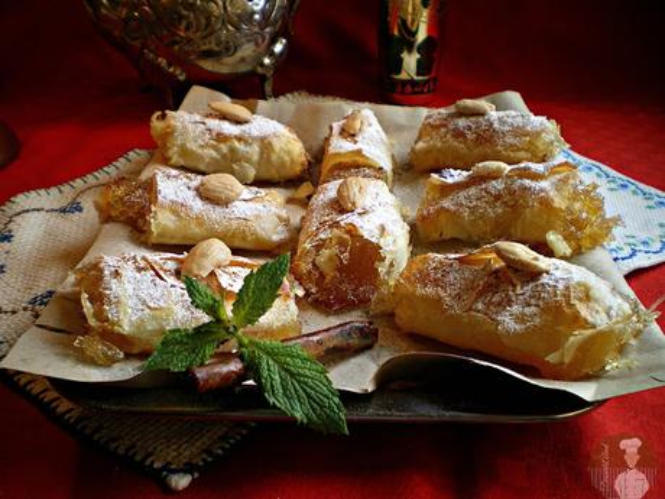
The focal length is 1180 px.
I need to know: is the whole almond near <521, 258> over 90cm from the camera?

Nope

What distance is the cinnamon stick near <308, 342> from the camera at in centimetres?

45.2

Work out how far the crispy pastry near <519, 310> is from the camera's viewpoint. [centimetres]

45.2

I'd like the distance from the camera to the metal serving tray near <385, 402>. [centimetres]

43.2

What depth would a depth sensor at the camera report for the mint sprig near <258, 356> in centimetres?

42.7

